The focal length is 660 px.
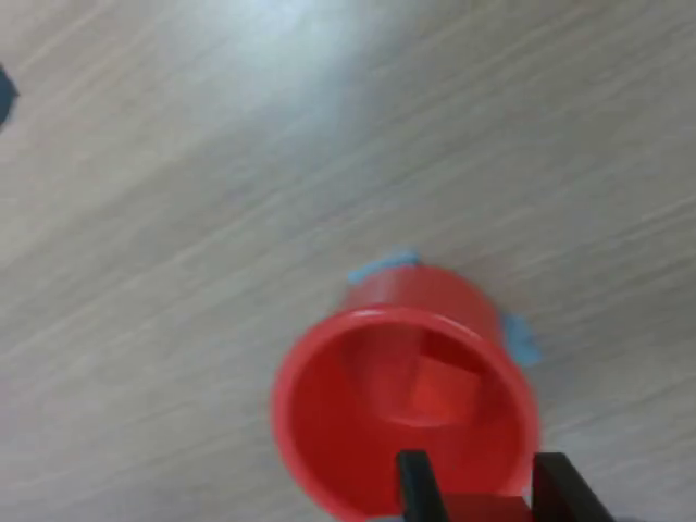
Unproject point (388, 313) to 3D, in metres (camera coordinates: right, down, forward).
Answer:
(0.014, 0.017, 0.227)

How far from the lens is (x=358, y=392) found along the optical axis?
0.312 meters

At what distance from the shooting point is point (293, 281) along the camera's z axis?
1.014 ft

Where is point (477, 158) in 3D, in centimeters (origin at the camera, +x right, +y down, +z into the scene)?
(5.4, -4.3, 27.5)

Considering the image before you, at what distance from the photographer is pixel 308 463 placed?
0.254 meters

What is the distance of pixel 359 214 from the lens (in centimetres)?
29.3

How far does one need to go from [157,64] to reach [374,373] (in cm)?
16.8

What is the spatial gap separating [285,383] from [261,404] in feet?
0.326

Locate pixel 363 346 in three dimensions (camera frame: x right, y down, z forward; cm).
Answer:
(0.8, 3.9, 30.8)

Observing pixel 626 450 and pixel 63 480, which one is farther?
pixel 63 480

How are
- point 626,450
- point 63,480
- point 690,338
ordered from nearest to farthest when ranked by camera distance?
point 690,338, point 626,450, point 63,480

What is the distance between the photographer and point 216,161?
0.297 metres

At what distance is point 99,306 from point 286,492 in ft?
0.443

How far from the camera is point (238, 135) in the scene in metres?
0.292

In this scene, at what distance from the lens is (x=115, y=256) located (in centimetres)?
32.2

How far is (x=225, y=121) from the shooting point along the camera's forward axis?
29.1 cm

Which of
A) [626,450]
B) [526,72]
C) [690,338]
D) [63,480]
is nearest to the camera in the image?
[526,72]

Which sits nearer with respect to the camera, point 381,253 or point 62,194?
point 381,253

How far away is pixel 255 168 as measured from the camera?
0.295 m

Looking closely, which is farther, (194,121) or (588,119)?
(194,121)

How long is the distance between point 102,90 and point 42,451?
0.669ft

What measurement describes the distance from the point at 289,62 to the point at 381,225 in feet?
0.259
